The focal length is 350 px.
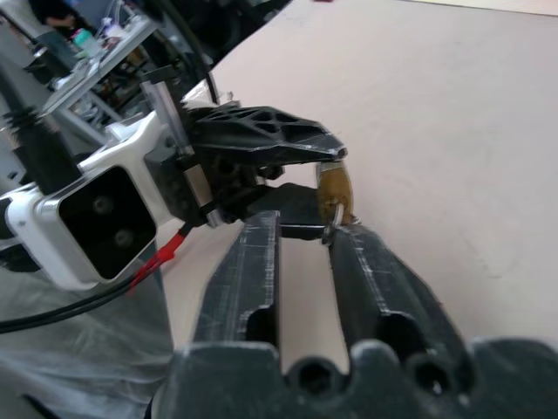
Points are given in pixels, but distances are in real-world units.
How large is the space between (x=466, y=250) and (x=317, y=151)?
13.8 centimetres

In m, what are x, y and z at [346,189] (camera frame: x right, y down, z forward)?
(0.025, -0.006, 0.118)

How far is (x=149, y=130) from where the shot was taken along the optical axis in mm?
161

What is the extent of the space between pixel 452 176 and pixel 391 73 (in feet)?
0.530

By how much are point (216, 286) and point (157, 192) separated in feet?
0.351

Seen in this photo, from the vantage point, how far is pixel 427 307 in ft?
0.228

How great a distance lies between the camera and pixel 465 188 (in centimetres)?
22.4

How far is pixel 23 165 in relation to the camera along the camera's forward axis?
0.521ft

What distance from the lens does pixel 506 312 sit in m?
0.172

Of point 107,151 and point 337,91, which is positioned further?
point 337,91

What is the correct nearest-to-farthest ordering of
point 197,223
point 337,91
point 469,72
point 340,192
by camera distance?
point 340,192 → point 197,223 → point 469,72 → point 337,91

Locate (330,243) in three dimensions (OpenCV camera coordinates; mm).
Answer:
(15, 9, 94)

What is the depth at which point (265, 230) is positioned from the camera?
8.7 cm

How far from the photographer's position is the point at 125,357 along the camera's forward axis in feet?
2.201

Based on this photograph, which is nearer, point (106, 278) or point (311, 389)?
point (311, 389)

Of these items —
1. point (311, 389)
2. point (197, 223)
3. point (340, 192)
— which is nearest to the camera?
point (311, 389)

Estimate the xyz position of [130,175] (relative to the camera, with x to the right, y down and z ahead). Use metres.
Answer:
(-0.065, -0.015, 0.155)

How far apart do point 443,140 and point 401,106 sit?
0.063 m

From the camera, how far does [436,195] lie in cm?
23.2

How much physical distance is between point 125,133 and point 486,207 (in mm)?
217

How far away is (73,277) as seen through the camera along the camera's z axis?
0.138m

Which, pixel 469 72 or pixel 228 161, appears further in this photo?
pixel 469 72

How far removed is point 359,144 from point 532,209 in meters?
0.142
